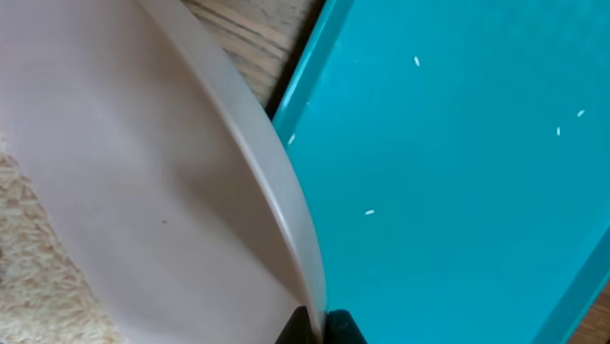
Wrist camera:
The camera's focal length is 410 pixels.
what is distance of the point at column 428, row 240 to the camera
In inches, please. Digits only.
10.7
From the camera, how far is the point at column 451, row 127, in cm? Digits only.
24.9
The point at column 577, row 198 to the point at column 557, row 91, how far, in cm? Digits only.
9.0
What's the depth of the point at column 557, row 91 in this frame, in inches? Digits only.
10.2
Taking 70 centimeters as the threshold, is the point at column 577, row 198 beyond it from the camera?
no
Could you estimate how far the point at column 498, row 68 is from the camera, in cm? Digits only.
24.4
